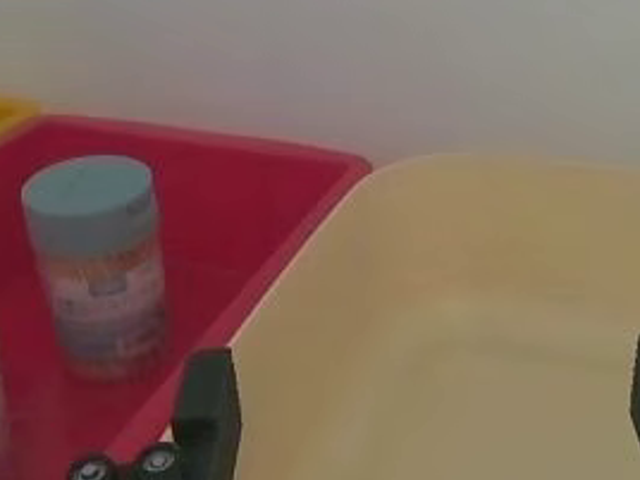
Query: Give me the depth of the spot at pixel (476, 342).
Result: Depth: 405 millimeters.
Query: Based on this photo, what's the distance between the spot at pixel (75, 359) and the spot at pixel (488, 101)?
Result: About 210 millimeters, straight-line.
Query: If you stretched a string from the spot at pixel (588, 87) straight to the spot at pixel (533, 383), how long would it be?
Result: About 130 millimeters apart.
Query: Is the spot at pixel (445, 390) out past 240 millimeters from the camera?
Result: yes
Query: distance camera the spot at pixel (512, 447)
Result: I'd say 352 millimeters.
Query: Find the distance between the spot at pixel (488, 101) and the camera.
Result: I'd estimate 423 millimeters.
